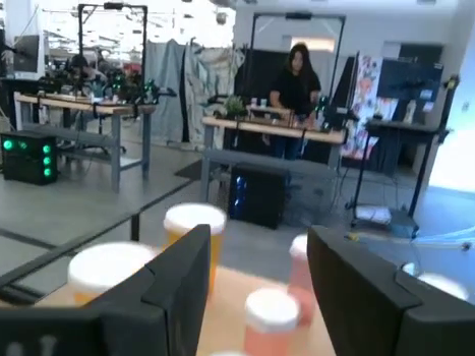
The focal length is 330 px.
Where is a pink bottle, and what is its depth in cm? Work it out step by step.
Position in the image: (272, 305)
Endpoints: (246, 326), (295, 328)
Apparent span = sqrt((295 - 246)**2 + (328 - 326)**2) = 49 px
Actual span ~ 2.4 cm
Distance = focal length * actual span / apparent span = 330 * 2.4 / 49 = 16.2 cm
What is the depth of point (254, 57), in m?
3.42
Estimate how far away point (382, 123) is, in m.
2.96
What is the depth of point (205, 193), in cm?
330.8
